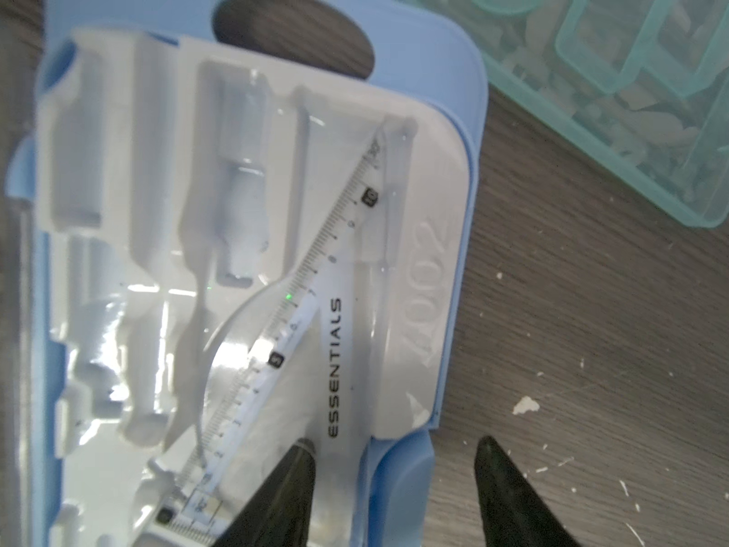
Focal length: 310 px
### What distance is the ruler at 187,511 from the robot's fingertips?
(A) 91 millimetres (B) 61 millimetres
B

